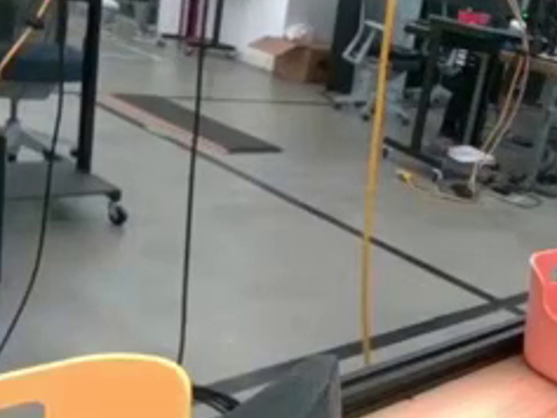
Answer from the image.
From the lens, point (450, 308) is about 262.1 cm away.
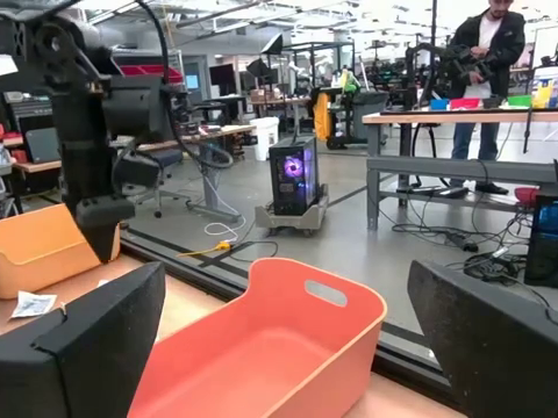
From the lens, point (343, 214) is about 291.5 cm away.
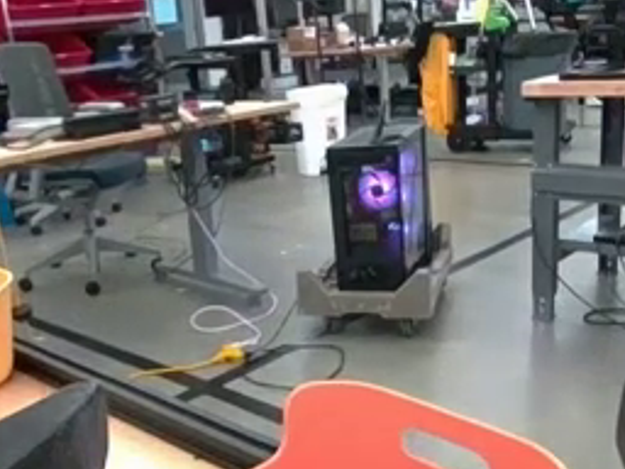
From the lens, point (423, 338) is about 251.9 cm away.
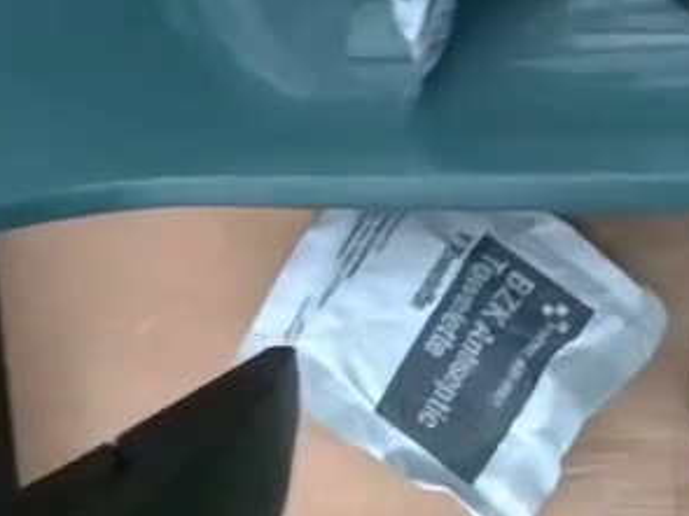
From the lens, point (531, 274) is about 10.3 cm away.
